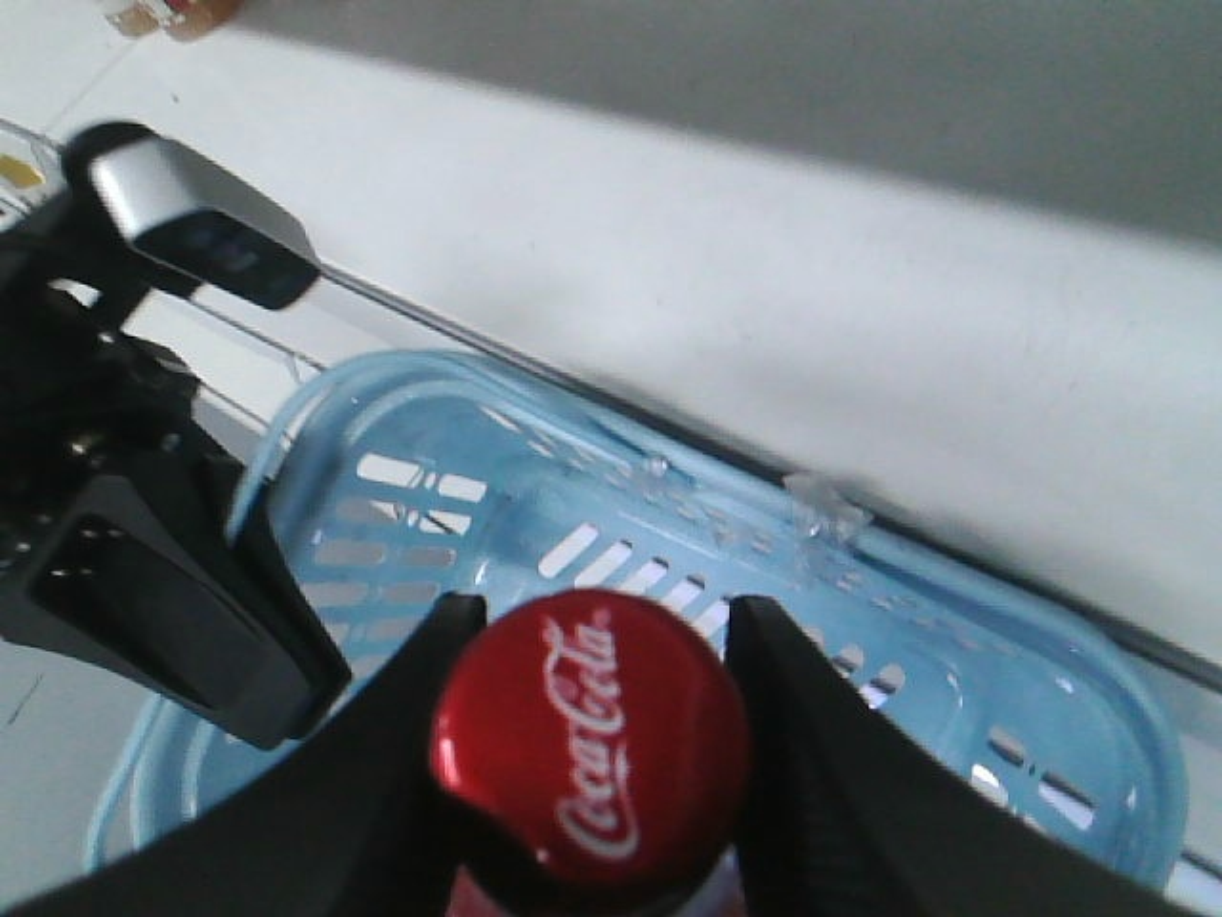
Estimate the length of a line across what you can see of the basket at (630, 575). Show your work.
Actual size ≈ 23.4 cm
Opposite edges: (249, 482), (1154, 703)
Size in pixels = √((1154 − 249)² + (703 − 482)²) = 932 px
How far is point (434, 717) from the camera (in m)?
0.086
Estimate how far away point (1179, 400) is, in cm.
30.0
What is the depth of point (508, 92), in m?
0.521
